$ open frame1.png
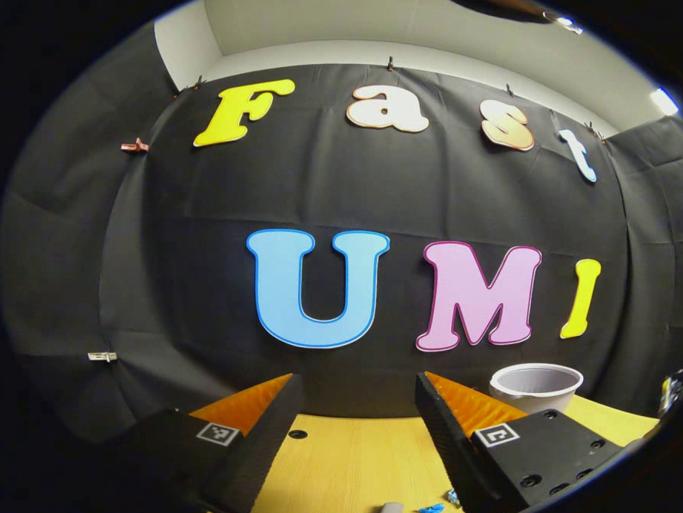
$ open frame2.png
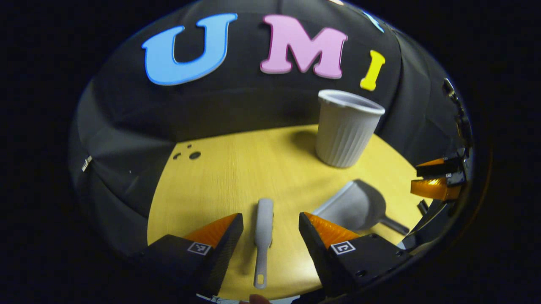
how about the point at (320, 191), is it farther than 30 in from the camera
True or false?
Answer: False
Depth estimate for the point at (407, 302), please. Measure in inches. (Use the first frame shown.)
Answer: 21.1 in from the camera.
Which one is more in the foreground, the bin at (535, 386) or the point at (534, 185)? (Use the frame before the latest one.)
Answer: The bin at (535, 386) sits closer.
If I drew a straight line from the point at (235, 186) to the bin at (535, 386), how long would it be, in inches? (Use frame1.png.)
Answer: 36.9 in
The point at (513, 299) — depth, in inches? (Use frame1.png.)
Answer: The depth is 20.2 in.
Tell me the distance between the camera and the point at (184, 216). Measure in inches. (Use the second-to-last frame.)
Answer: 21.5 in, roughly.
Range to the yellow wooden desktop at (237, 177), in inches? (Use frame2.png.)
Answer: 16.4 in, roughly.
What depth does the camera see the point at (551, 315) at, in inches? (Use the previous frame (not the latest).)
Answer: Roughly 20.1 in from the viewpoint.
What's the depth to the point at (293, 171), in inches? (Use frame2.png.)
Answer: Estimated at 17.3 in.
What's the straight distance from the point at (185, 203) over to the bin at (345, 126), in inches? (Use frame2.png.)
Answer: About 20.3 in, straight-line.
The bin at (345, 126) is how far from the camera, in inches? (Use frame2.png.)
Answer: The bin at (345, 126) sits about 12.4 in away.
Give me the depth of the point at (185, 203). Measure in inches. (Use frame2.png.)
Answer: I'd say 12.6 in.
